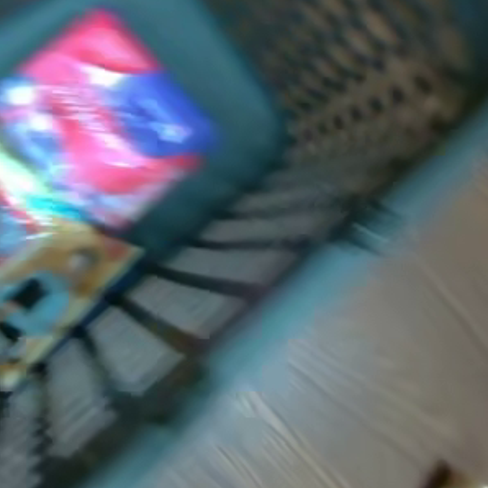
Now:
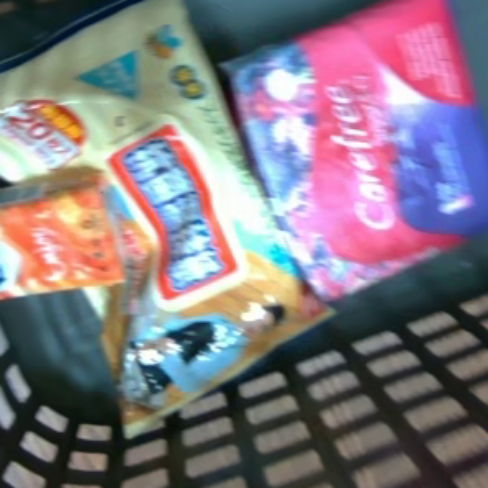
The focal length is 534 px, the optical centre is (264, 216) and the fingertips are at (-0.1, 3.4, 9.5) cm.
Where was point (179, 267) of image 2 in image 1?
out of view
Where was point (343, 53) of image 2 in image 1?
[53, 65]
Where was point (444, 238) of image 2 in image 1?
[179, 158]
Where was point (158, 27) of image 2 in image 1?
out of view
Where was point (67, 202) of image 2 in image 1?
out of view
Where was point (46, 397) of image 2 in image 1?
out of view
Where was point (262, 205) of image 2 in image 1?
[37, 178]
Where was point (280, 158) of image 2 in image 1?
[33, 142]
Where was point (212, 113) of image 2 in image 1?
out of view
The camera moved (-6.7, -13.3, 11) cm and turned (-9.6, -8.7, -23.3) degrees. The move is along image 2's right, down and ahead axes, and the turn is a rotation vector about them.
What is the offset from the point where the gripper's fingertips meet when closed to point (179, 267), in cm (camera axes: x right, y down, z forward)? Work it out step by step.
In image 1: out of view, so can't triangulate
Depth by eye ≈ 26.9 cm
Right of the camera = (x - centre x) · depth / focal length = (179 - 264) · 26.9 / 534 = -4.3 cm
Down from the camera = (y - centre y) · depth / focal length = (267 - 216) · 26.9 / 534 = 2.6 cm
From the fingertips = (right, down, depth) - fingertips = (-4.3, 2.6, 26.9) - (-0.1, 3.4, 9.5) = (-4.2, -0.8, 17.4) cm
Between the fingers? no
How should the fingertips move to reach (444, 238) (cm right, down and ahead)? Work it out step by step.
In image 1: (179, 158)
Lens distortion: small
With the camera's turn undone = (179, 158) rotated by (9.6, 8.7, 23.3) degrees = (306, 55)
Shift in y = 55 - 238 = -183 px
Pixels from centre = 55 - 216 = -161 px
Depth = (focal length · move down - pixels from centre · move ahead) / shift = (534 · (-13.3) - (-161) · 11) / (-183) = (-7102.2 - (-1771)) / (-183) = -5331.2 / (-183) = 29.1 cm
Right of the camera = (x - centre x) · depth / focal length = (444 - 264) · 29.1 / 534 = 9.8 cm
Down from the camera = (y - centre y) · depth / focal length = (238 - 216) · 29.1 / 534 = 1.2 cm
From the fingertips = (right, down, depth) - fingertips = (9.8, 1.2, 29.1) - (-0.1, 3.4, 9.5) = (9.9, -2.2, 19.6) cm
Between the fingers? no
